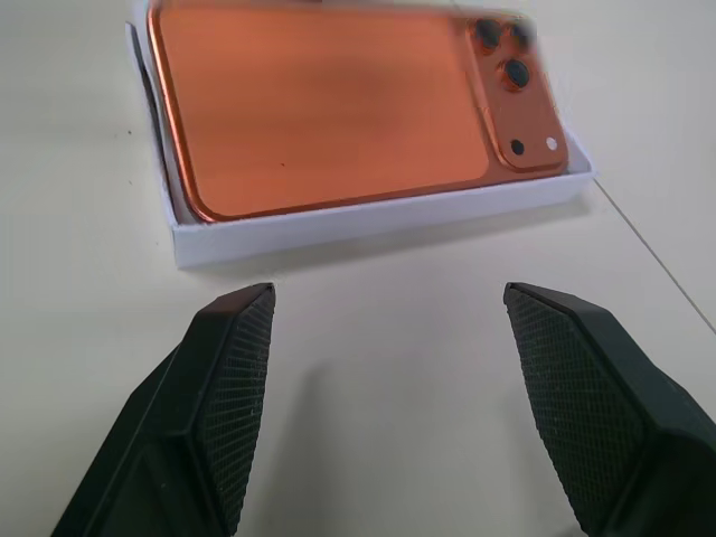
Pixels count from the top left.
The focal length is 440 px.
Q: Depth-wise, how much farther is the shallow white cardboard box at (x=369, y=219) than the surface at (x=527, y=346)? Use m. Digits only.
A: 0.077
Q: Give the depth of the surface at (x=666, y=379) relative to the camera. Use m. Digits only.
A: 0.063
Q: Give the depth of the surface at (x=595, y=373) relative to the camera. Use m. Digits only.
A: 0.066
Q: Depth check: which is nearer the camera, the surface at (x=329, y=418) or the surface at (x=467, y=126)?
A: surface at (x=329, y=418)
Q: I'd like the distance from the camera to the surface at (x=212, y=379). Use m. Digits only.
A: 0.064
